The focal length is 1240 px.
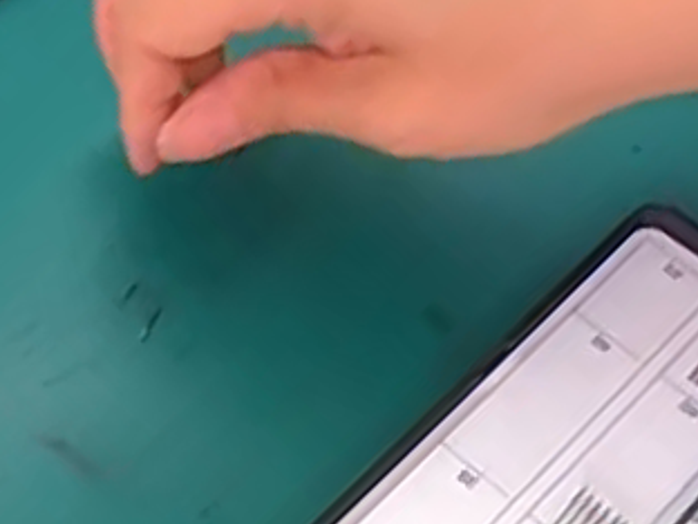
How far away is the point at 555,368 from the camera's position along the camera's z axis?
304 millimetres

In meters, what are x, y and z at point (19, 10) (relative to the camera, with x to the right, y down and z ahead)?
(-0.091, -0.070, 0.343)

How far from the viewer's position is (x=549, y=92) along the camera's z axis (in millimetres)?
266

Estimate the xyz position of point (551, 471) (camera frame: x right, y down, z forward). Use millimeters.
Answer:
(43, 46, 287)

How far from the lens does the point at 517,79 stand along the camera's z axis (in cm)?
26.5

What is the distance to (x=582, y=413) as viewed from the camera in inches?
11.74

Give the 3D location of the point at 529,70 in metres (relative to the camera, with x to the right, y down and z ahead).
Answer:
(0.033, -0.037, 0.264)

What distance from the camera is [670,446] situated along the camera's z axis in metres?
0.298

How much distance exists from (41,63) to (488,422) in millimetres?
150

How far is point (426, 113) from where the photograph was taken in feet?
0.874

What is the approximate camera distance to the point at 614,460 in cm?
29.2

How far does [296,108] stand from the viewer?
28.5cm

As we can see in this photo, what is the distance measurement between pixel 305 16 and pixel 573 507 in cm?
11.9

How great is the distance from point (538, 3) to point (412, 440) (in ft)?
0.312

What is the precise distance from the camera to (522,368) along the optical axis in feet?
0.989
